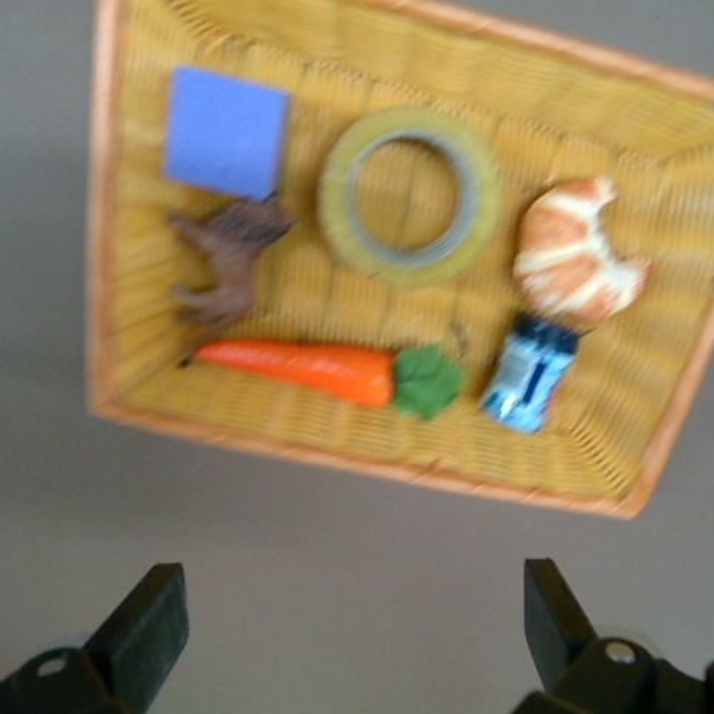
Does the croissant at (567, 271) lie within pixel columns 0 to width / 2? -> no
From the camera's perspective, should a hand pushing the croissant sideways toward the gripper start on its left or right side? -> right
If I nudge the tape horizontally to increase its separation from the gripper, does it move right or left? -> right
